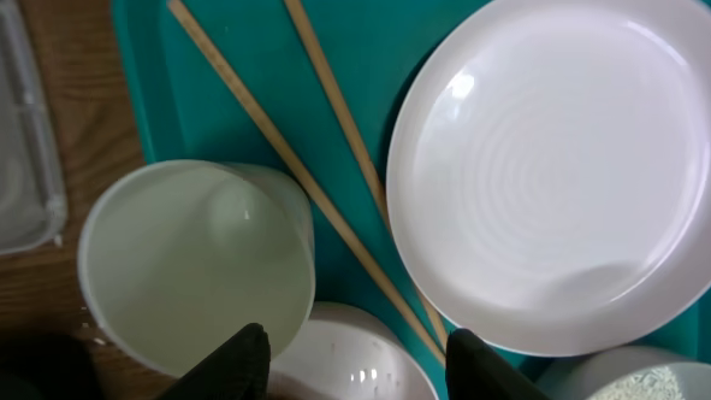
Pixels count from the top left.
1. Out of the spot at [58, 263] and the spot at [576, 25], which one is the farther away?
the spot at [58, 263]
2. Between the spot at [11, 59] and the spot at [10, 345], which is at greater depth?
the spot at [10, 345]
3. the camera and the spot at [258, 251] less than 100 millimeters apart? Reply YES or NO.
NO
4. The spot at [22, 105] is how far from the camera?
roughly 195 millimeters
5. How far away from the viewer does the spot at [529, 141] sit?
roughly 201 millimeters
